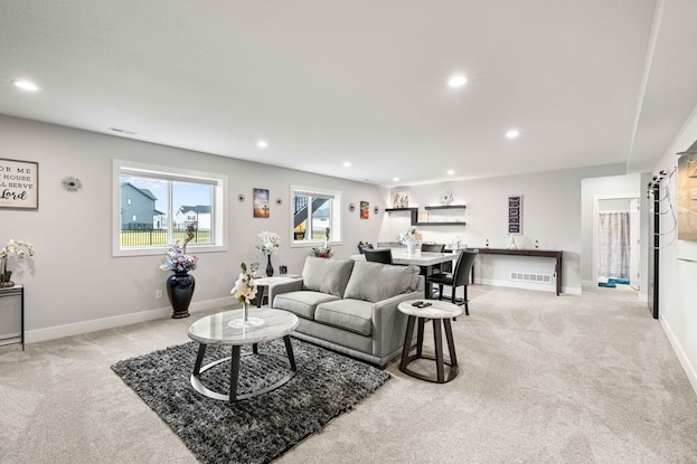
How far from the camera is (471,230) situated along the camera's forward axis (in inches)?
298

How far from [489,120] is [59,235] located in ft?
16.2

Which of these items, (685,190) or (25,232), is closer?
(685,190)

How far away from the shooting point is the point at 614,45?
2045mm

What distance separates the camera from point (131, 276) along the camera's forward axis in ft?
13.9

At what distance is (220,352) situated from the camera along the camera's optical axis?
3241 millimetres

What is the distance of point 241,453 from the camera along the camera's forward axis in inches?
70.5

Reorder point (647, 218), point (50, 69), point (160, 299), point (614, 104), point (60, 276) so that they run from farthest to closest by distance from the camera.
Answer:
point (647, 218), point (160, 299), point (60, 276), point (614, 104), point (50, 69)

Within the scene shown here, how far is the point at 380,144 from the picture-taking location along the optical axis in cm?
453

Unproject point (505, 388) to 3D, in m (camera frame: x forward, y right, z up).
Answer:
(2.57, 1.22, -1.22)

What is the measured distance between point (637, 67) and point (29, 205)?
5678 millimetres

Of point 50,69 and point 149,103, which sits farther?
point 149,103

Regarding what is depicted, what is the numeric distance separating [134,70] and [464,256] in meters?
4.14

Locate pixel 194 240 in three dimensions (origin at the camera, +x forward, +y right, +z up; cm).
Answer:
(508, -241, -14)

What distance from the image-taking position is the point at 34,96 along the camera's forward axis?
289 cm

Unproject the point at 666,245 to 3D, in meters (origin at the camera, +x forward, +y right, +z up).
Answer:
(3.96, 3.83, -0.16)

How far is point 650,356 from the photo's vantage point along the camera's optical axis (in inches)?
126

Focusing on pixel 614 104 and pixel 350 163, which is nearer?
pixel 614 104

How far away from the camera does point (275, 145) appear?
453 cm

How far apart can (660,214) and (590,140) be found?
1191mm

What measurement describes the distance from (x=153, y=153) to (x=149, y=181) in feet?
1.47

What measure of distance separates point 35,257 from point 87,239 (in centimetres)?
49

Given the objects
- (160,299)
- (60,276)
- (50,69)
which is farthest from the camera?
(160,299)
